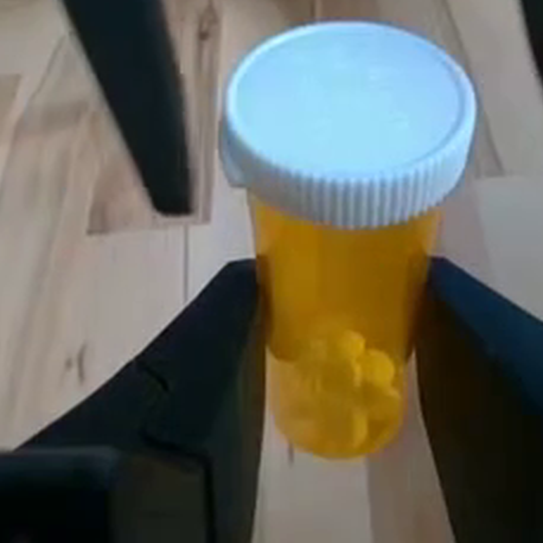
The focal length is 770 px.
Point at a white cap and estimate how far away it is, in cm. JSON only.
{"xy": [347, 96], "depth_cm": 8.5}
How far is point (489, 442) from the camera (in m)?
0.075
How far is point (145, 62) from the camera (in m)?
0.098
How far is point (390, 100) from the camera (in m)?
0.084
